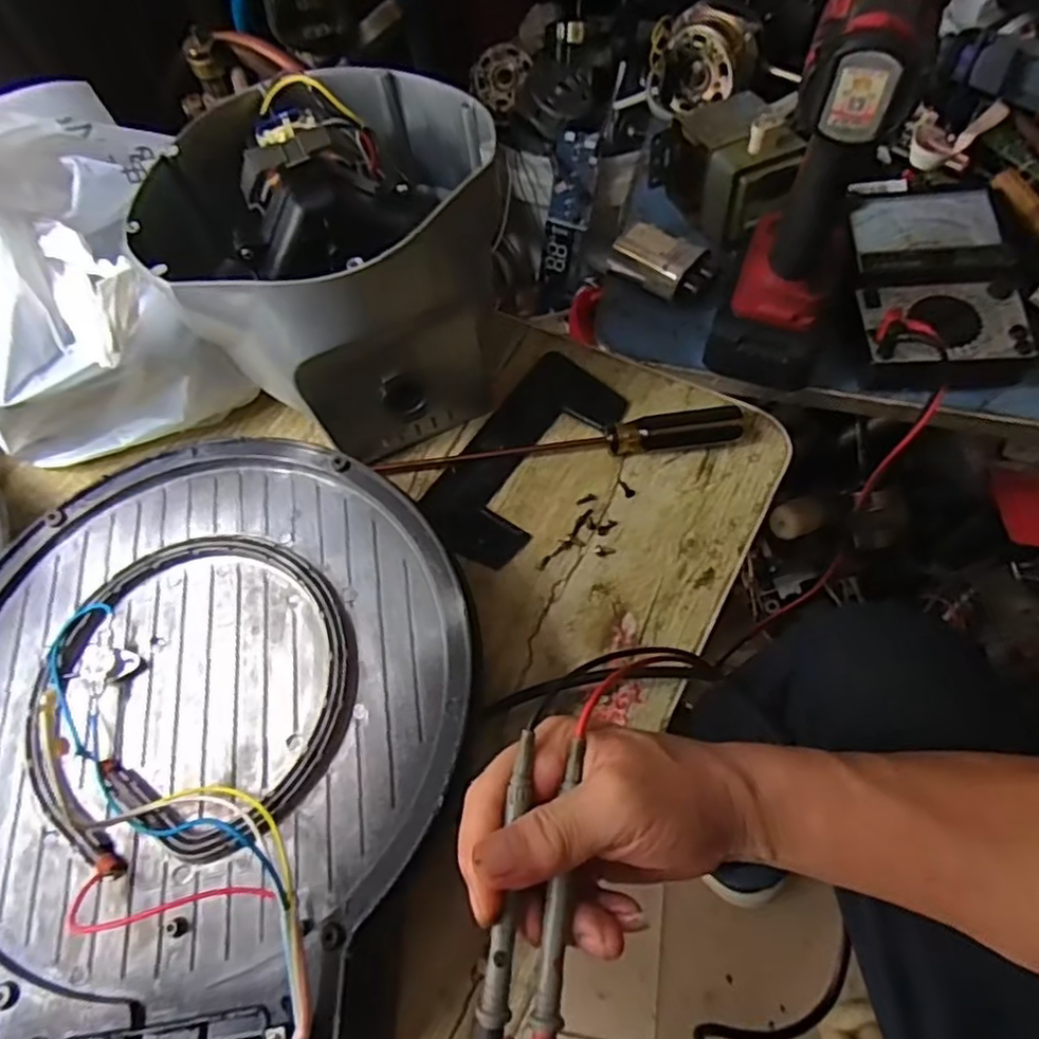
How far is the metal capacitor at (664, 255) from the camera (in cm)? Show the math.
Edges: (617, 238), (709, 278)
Actual size ≈ 8.1 cm
Apparent size = √((709 - 617)² + (278 - 238)²) = 100 px
Focal length ≈ 690 px
Distance from the camera = focal length · actual size / apparent size = 690 · 8.1 / 100 = 55.9 cm
